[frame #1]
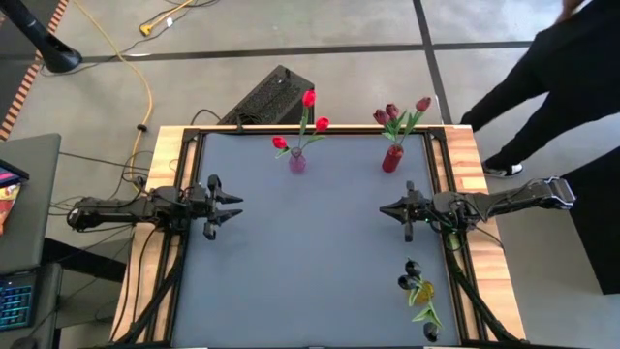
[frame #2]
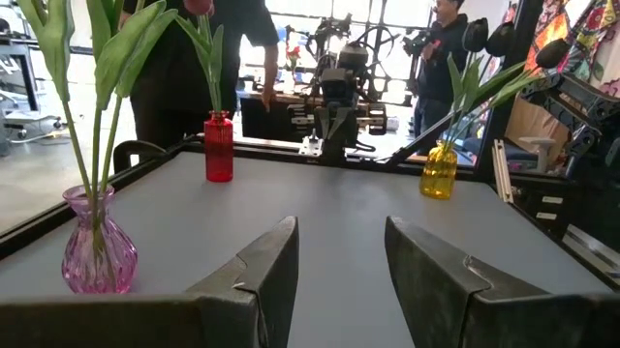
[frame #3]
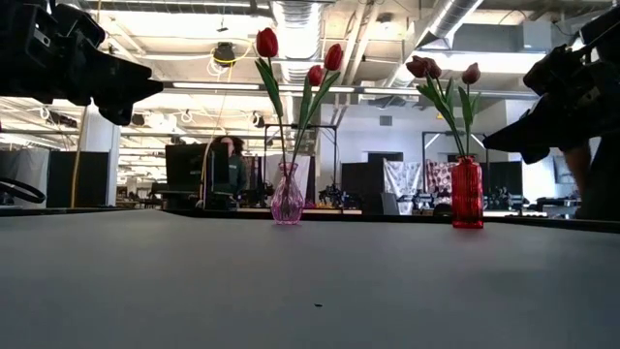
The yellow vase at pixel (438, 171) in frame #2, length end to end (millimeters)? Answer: I'd say 117 mm.
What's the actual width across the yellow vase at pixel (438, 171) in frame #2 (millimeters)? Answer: Approximately 60 mm.
